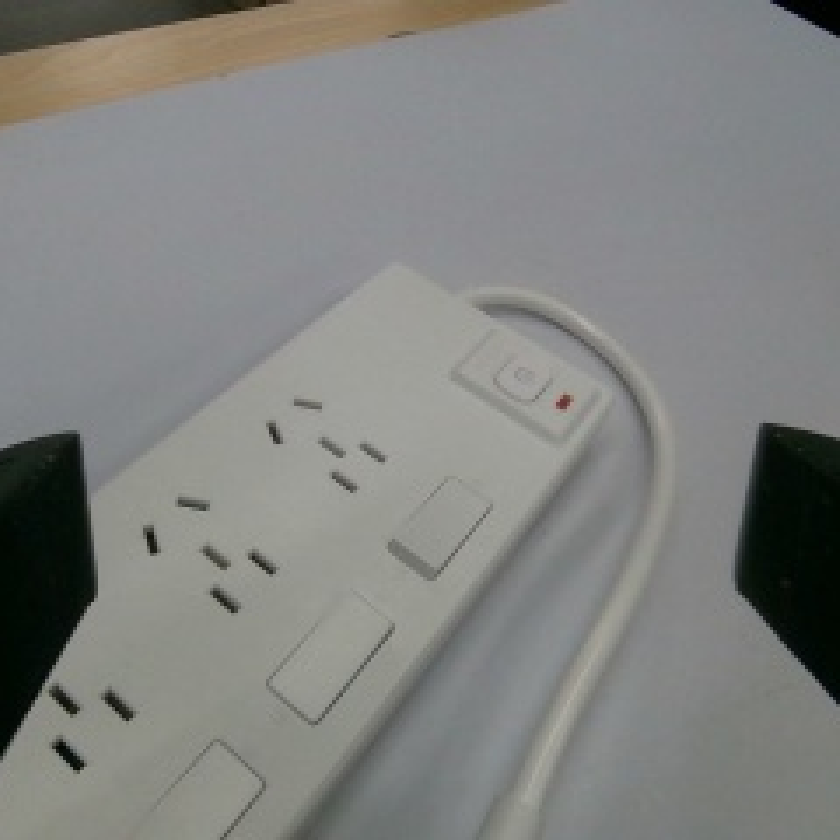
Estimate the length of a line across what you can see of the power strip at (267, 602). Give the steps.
Actual span ≈ 8.6 cm
Opposite edges: (105, 483), (395, 697)
Span in the image = √((395 − 105)² + (697 − 483)²) = 360 px
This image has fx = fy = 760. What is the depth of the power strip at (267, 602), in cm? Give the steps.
Depth = focal length × actual span / span in the image = 760 × 8.6 / 360 = 18.2 cm
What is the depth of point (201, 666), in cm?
16.3
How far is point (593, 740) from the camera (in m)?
0.188
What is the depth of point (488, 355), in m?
0.230
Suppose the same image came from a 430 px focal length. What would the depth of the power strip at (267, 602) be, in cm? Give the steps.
Depth = focal length × actual span / span in the image = 430 × 8.6 / 360 = 10.3 cm
